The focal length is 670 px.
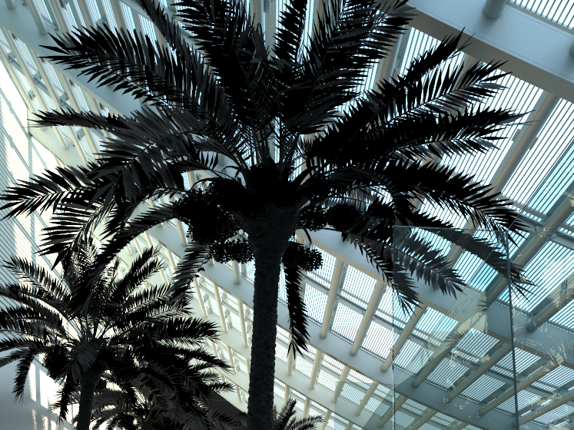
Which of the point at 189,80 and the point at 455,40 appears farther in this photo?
the point at 189,80

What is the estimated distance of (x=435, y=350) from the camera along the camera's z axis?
2735 mm

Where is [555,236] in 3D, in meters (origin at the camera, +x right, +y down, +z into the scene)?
(0.97, 0.08, 2.44)

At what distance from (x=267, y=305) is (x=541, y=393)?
414cm

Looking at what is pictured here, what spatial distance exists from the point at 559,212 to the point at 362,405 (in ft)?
11.1

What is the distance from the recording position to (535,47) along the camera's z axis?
23.5ft

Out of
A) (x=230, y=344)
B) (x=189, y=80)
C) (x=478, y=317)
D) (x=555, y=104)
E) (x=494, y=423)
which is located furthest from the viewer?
(x=230, y=344)

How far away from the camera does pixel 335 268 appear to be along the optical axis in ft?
46.5

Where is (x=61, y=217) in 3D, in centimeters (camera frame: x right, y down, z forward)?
(-182, 3, 555)

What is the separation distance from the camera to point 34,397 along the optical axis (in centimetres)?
1595

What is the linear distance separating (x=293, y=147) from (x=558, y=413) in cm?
464

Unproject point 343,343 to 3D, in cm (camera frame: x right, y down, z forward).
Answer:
(157, 351, 1819)

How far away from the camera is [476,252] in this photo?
9.68 feet

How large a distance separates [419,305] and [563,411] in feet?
2.61

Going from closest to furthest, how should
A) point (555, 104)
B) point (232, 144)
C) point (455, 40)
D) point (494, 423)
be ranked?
point (494, 423) → point (455, 40) → point (232, 144) → point (555, 104)

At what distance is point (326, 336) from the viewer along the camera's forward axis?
18275mm

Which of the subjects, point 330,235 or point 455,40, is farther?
point 330,235

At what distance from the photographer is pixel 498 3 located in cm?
715

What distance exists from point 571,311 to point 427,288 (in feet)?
2.39

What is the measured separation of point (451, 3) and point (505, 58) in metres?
0.80

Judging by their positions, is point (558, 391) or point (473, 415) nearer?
point (558, 391)

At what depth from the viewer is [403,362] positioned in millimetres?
2706

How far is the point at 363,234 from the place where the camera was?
7.47 metres
